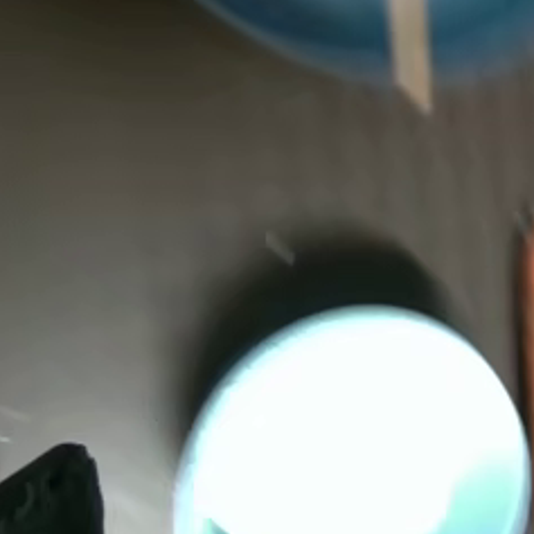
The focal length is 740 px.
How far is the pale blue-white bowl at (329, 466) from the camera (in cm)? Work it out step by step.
Real size ~ 13.8 cm
Endpoints: (181, 466), (528, 466)
Size in the image = 528 - 181 = 347 px
Distance from the camera = focal length * real size / size in the image = 740 * 13.8 / 347 = 29.4 cm
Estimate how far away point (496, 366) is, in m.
0.31
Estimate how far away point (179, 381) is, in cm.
25.9
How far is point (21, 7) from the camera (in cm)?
23.7
